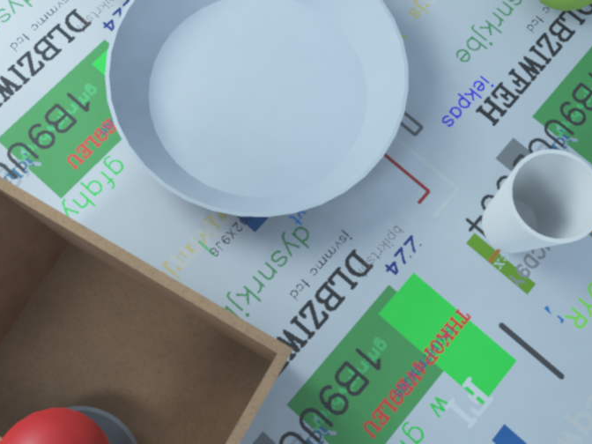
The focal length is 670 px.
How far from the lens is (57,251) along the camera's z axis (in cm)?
52.0

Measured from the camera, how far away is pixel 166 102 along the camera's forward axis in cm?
56.3

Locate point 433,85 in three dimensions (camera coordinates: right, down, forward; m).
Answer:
(0.120, -0.119, 0.583)

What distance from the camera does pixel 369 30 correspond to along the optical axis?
565 millimetres

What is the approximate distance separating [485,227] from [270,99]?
208 millimetres

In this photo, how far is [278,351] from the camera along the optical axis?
14.02 inches

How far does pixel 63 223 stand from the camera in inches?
14.43

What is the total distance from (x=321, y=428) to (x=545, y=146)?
0.302 metres

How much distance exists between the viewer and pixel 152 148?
536 millimetres

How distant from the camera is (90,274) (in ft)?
1.729

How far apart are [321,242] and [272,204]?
5.4 cm

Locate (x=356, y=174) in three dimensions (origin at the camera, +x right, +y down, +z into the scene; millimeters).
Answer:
(47, -37, 518)

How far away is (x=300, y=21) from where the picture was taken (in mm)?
587

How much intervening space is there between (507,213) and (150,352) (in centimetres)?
28.7

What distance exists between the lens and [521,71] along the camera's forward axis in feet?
1.937

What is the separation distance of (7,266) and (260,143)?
219 mm

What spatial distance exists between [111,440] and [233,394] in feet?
0.310

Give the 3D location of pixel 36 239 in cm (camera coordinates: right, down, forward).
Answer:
(-18.4, 1.2, 47.2)
